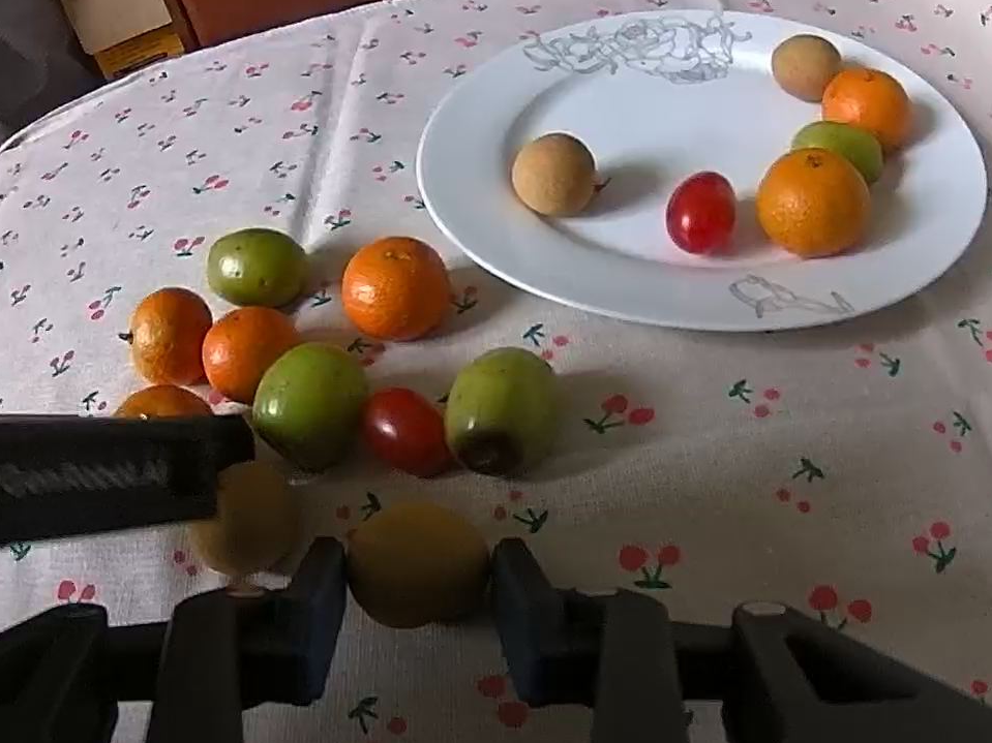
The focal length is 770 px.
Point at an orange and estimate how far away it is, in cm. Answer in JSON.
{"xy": [398, 290], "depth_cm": 21.7}
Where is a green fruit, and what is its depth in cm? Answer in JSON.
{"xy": [502, 402], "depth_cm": 17.5}
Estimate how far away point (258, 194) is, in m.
0.31
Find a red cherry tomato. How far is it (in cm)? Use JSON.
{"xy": [403, 430], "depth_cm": 18.9}
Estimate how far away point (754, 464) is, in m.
0.17
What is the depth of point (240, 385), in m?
0.22
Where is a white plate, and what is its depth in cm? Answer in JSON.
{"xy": [668, 98], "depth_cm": 27.9}
